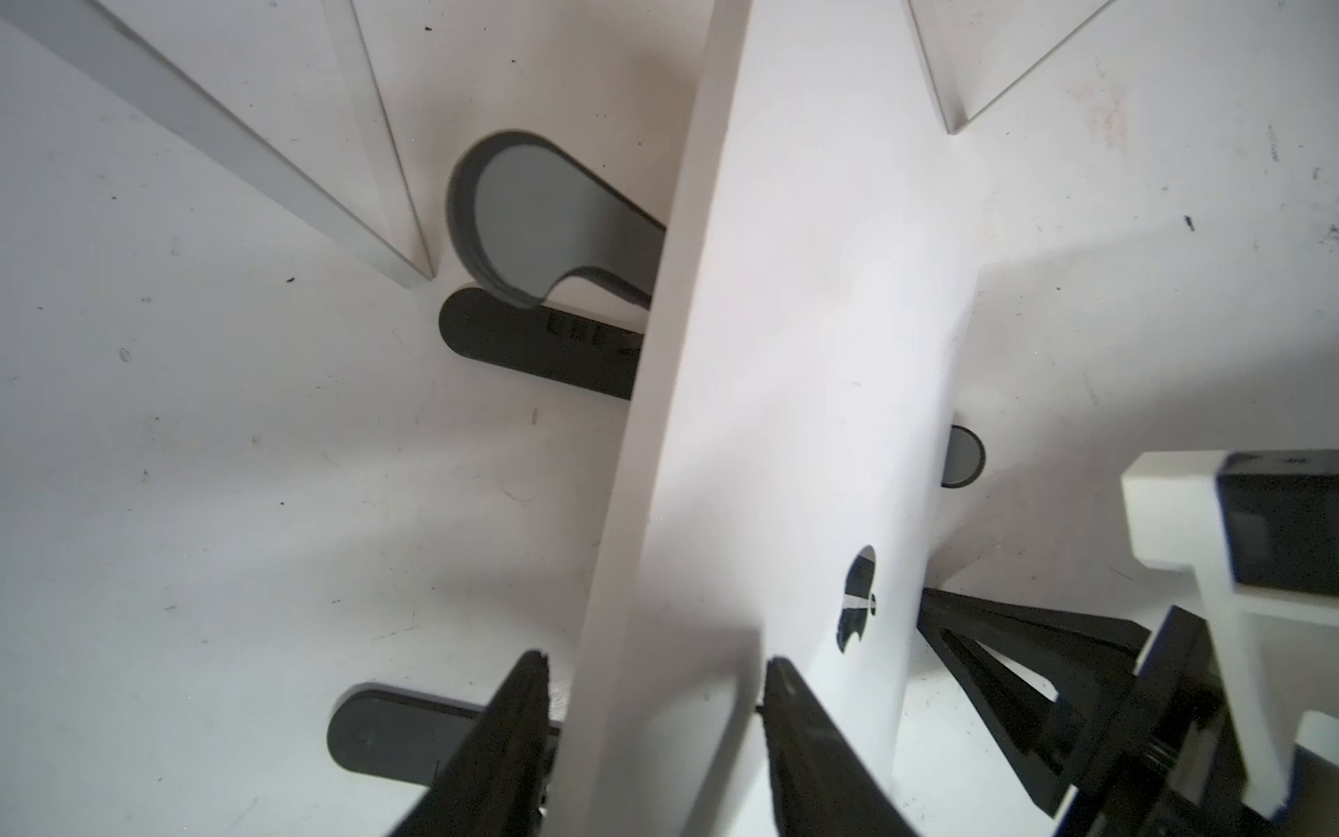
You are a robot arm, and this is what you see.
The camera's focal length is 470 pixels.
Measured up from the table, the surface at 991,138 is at 0.0 inches.
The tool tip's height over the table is 4.9 inches.
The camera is 8.7 inches above the table.
